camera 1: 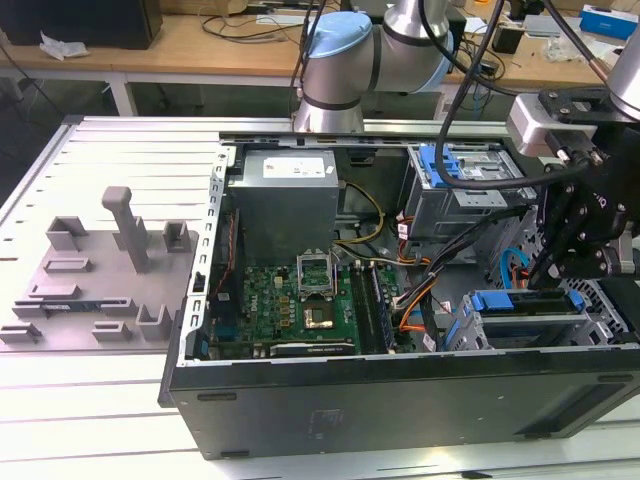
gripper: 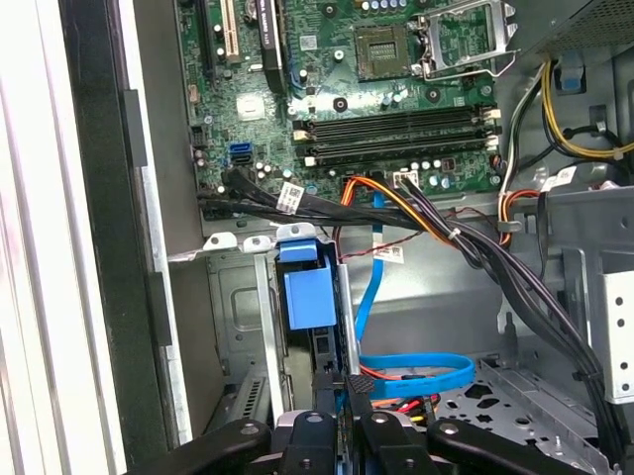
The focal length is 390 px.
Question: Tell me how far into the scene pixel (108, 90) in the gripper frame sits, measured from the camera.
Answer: That's 155 mm.

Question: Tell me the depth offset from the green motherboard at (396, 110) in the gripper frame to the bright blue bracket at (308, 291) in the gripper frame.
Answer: My estimate is -137 mm.

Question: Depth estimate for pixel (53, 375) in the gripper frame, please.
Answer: Estimated at 157 mm.

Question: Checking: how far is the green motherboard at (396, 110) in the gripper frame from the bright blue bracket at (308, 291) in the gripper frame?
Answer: It's about 200 mm.

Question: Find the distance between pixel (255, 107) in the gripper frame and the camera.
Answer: It's 311 mm away.

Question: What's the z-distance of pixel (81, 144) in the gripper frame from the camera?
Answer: Roughly 156 mm.

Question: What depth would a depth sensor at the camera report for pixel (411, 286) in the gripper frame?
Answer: Maybe 339 mm.

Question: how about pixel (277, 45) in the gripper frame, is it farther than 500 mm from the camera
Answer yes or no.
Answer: no

